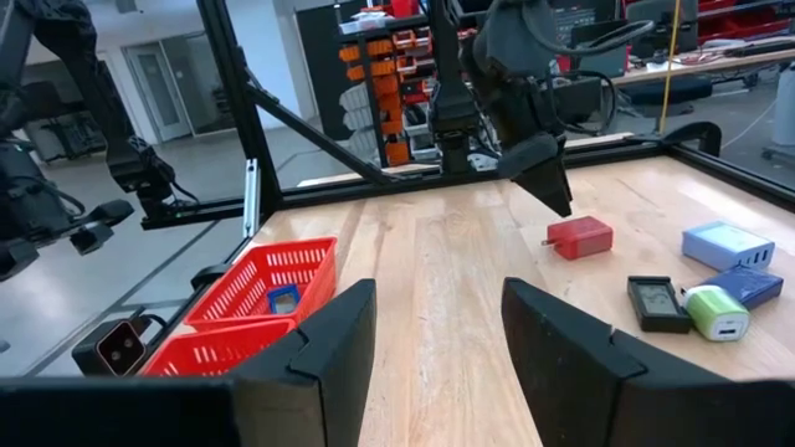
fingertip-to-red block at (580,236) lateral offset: 19.0 centimeters right
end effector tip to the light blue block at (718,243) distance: 40.0 centimeters
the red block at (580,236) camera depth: 44.6 centimeters
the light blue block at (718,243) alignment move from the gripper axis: 29.3 centimeters right and 9.4 centimeters down
